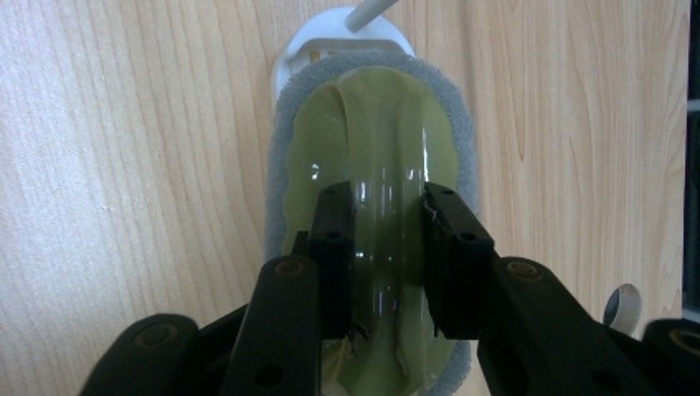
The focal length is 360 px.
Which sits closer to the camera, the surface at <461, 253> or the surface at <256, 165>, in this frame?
the surface at <461, 253>

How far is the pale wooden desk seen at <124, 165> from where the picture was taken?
about 14.5 cm

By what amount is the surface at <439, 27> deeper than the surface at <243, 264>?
about 2.8 cm

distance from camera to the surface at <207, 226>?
about 16.0 cm

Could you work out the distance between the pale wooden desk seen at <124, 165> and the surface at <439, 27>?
about 17.1 cm

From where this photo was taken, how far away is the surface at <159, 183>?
about 15.1 cm

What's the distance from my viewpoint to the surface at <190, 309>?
about 16.2 cm

